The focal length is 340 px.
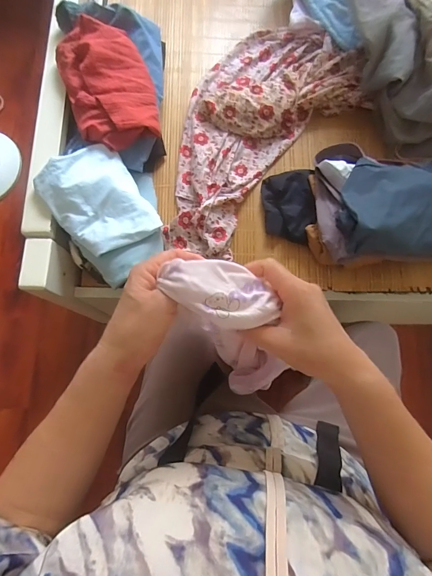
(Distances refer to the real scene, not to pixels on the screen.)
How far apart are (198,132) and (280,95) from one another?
192 millimetres

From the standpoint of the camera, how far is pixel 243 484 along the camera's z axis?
0.957 ft

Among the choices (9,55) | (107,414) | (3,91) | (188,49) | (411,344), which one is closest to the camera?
(107,414)

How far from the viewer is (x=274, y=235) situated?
709 mm

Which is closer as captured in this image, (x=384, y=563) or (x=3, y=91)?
(x=384, y=563)

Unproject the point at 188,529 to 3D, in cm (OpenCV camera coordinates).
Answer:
(-2.1, 18.1, 25.7)

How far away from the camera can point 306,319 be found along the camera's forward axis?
0.977 ft

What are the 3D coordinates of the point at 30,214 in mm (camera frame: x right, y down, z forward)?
(-348, -138, 641)

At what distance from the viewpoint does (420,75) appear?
0.68 meters

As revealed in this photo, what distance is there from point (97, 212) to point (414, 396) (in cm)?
106.2

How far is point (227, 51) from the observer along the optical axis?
2.653ft

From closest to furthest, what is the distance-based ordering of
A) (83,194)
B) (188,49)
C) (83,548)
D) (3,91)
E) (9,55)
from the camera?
(83,548)
(83,194)
(188,49)
(3,91)
(9,55)

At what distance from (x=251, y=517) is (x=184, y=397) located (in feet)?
0.87

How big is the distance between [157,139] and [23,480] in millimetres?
632

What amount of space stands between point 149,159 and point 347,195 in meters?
0.40

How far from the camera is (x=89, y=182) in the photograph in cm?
63.6

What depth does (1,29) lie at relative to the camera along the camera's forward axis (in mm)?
1461

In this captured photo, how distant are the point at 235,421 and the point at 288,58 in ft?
2.60

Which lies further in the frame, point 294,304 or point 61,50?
point 61,50

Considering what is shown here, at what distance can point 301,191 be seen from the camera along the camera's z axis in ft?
2.33

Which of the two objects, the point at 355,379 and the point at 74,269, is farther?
the point at 74,269

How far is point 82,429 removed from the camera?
1.092 feet

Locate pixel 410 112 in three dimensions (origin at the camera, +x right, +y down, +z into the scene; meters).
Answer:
(0.398, -0.358, 0.699)
